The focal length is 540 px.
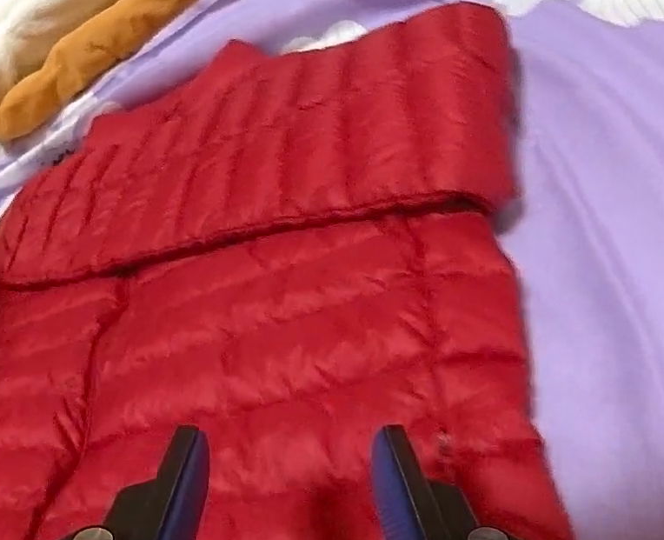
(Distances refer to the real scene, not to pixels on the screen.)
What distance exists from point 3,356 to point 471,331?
0.899 feet

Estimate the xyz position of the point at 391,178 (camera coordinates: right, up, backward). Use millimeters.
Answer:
(25, 39, -225)

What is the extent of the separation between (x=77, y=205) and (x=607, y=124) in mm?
339

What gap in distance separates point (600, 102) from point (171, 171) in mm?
255

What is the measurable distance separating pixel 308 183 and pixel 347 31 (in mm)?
261

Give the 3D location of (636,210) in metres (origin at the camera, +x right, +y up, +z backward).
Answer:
(0.130, 0.027, -0.202)

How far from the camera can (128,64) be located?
0.47 metres

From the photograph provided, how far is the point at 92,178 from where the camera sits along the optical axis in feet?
1.19

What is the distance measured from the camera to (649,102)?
0.24m

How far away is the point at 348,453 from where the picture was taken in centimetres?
16.6

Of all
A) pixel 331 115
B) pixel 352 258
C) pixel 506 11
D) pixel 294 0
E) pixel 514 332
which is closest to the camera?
pixel 514 332

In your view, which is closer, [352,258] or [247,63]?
[352,258]

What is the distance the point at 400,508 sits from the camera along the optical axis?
3.44 inches

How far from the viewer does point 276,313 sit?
21.6 cm

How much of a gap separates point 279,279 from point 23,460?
0.15 m

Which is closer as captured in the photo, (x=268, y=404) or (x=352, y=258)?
(x=268, y=404)

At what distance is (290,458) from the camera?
17.2cm

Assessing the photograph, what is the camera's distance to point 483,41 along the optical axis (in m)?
0.26

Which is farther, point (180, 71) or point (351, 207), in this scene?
point (180, 71)

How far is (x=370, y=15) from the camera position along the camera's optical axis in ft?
1.43

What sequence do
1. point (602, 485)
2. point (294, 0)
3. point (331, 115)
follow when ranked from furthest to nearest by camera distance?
point (294, 0) > point (331, 115) > point (602, 485)

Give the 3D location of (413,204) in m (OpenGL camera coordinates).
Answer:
(0.034, 0.027, -0.220)

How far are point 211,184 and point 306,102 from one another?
7.1cm
